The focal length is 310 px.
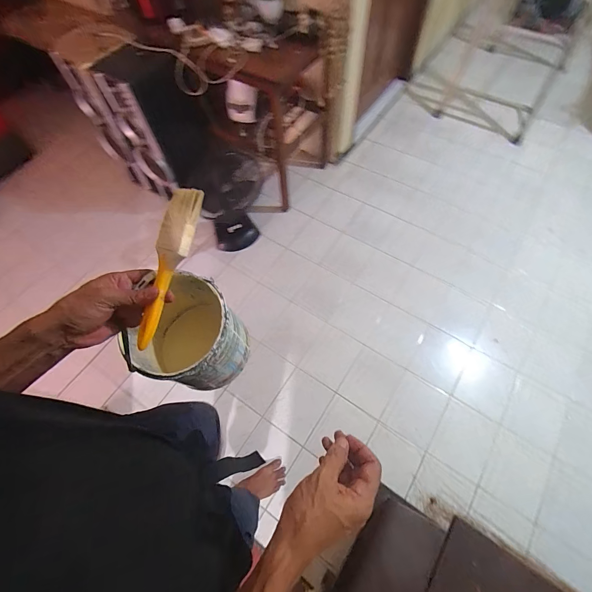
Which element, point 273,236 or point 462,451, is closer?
point 462,451

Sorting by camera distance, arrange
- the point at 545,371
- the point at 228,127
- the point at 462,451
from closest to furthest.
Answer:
the point at 462,451, the point at 545,371, the point at 228,127

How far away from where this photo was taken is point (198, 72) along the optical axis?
4.159 ft

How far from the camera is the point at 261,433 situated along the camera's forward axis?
1.25 metres

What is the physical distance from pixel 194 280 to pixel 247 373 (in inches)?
34.23

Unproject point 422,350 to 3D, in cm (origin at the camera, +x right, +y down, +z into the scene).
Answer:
(56.1, 24.3, 139.7)

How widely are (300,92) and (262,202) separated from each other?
1.840 feet

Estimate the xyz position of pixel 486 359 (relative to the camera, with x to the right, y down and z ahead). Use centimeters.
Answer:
(82.9, 27.5, 136.3)

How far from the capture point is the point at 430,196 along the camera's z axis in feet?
5.89

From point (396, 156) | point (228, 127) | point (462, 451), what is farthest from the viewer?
point (396, 156)

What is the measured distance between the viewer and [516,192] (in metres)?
1.81

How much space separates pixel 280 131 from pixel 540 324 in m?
1.53

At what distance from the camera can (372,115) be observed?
2.17 meters

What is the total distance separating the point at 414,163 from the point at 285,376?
4.789 ft

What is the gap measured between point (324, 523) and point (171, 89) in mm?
1675

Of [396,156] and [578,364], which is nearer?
[578,364]

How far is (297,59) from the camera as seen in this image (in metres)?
1.31

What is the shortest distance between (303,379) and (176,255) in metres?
1.07

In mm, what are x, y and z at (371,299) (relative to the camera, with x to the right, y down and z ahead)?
(363, 16, 1510)

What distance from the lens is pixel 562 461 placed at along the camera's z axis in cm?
115.8

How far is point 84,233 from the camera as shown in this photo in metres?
1.75

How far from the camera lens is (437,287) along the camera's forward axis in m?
1.51

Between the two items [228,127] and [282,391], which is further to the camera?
[228,127]
